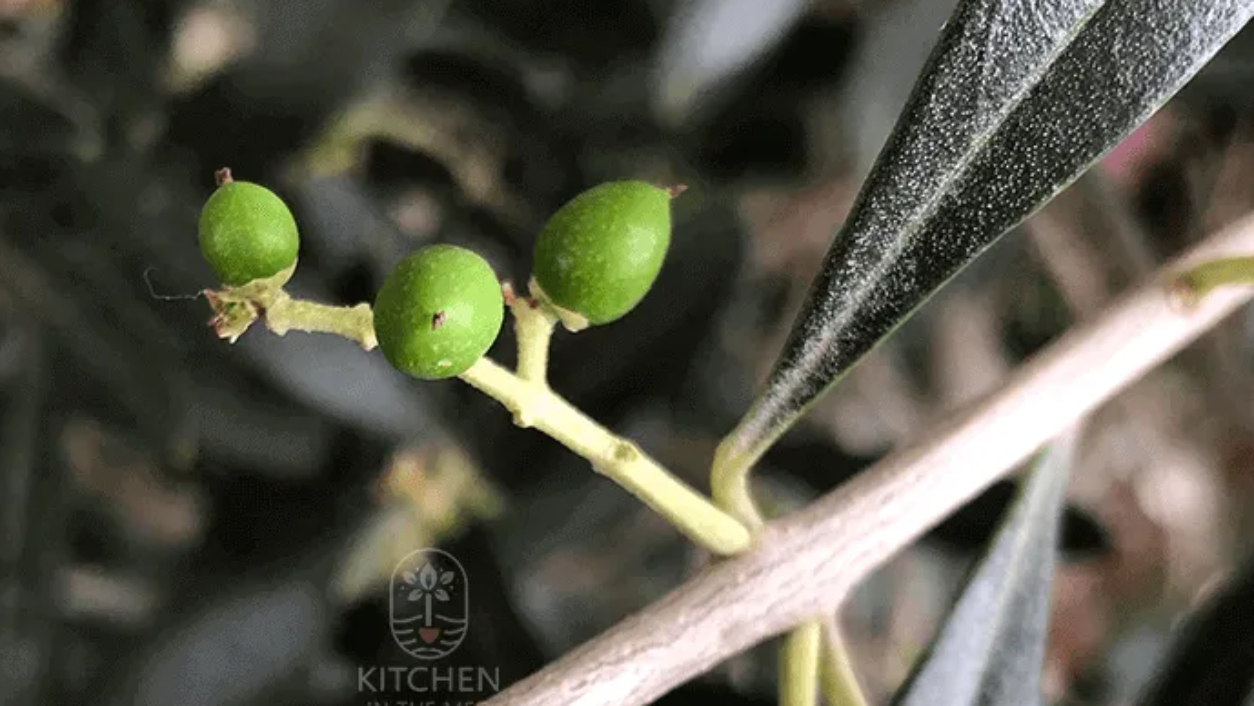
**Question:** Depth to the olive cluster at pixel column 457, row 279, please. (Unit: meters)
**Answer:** approx. 0.100 meters

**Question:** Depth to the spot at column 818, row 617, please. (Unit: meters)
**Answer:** approx. 0.118 meters

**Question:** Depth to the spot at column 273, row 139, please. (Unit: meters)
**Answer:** approx. 0.172 meters

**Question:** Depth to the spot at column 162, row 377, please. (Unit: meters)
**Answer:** approx. 0.174 meters

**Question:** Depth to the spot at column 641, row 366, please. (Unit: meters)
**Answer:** approx. 0.171 meters

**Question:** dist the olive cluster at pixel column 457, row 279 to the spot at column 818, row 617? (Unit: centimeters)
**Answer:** approx. 2.9 centimeters

